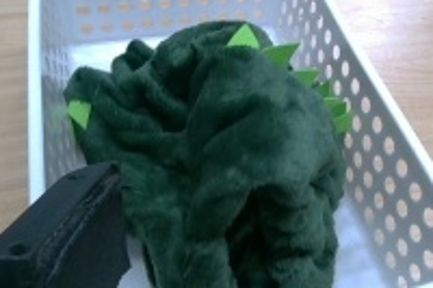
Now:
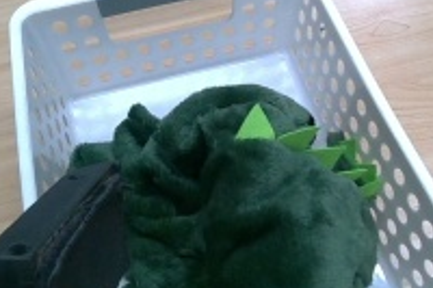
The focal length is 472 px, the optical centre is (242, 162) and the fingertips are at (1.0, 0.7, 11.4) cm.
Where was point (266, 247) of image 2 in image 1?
[245, 124]
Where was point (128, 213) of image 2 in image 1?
[118, 130]
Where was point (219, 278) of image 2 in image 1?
[200, 155]
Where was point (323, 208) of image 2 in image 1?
[298, 100]
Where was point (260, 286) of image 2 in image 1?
[237, 153]
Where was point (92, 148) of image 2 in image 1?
[90, 70]
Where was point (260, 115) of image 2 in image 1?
[248, 31]
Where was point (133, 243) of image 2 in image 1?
[119, 154]
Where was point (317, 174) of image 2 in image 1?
[294, 80]
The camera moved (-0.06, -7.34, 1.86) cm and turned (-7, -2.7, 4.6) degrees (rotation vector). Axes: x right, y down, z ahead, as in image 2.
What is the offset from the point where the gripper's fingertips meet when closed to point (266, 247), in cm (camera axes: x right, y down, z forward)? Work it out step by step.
Match in image 1: (245, 124)
Lens distortion: small
Corrected for the turn = (245, 124) rotated by (7, 2.7, -4.6) degrees = (262, 64)
Shift in y = 64 - 247 = -183 px
Pixels from centre = 64 - 162 = -98 px
Depth = (focal length * move down - pixels from centre * move ahead) / shift = (472 * (-7.34) - (-98) * 1.86) / (-183) = (-3464.48 - (-182.28)) / (-183) = -3282.2 / (-183) = 17.9 cm
Right of the camera = (x - centre x) * depth / focal length = (266 - 242) * 17.9 / 472 = 0.9 cm
Down from the camera = (y - centre y) * depth / focal length = (247 - 162) * 17.9 / 472 = 3.2 cm
From the fingertips = (right, down, depth) - fingertips = (0.9, 3.2, 17.9) - (1.0, 0.7, 11.4) = (-0.1, 2.5, 6.5) cm
Between the fingers? no
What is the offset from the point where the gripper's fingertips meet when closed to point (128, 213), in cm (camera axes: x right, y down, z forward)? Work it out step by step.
Match in image 1: (118, 130)
Lens distortion: small
Corrected for the turn = (118, 130) rotated by (7, 2.7, -4.6) degrees = (135, 81)
Shift in y = 81 - 213 = -132 px
Pixels from centre = 81 - 162 = -81 px
Depth = (focal length * move down - pixels from centre * move ahead) / shift = (472 * (-7.34) - (-81) * 1.86) / (-132) = (-3464.48 - (-150.66)) / (-132) = -3313.82 / (-132) = 25.1 cm
Right of the camera = (x - centre x) * depth / focal length = (128 - 242) * 25.1 / 472 = -6.1 cm
Down from the camera = (y - centre y) * depth / focal length = (213 - 162) * 25.1 / 472 = 2.7 cm
From the fingertips = (right, down, depth) - fingertips = (-6.1, 2.7, 25.1) - (1.0, 0.7, 11.4) = (-7.1, 2.0, 13.7) cm
Between the fingers? no
